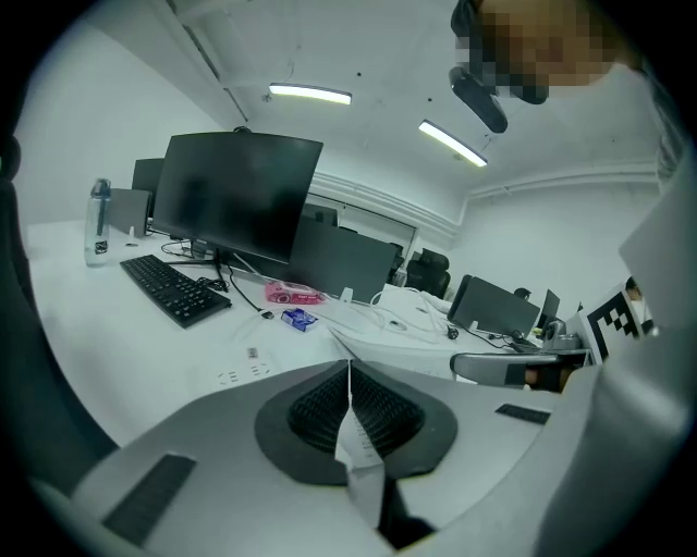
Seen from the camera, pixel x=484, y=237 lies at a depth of 2557 mm.
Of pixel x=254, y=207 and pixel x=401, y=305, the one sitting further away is pixel x=401, y=305.
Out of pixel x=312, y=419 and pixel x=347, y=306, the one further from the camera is pixel x=347, y=306.
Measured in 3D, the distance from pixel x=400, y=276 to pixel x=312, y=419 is 3172 mm.
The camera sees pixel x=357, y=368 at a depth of 97 mm.
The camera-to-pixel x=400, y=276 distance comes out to 3058 mm.
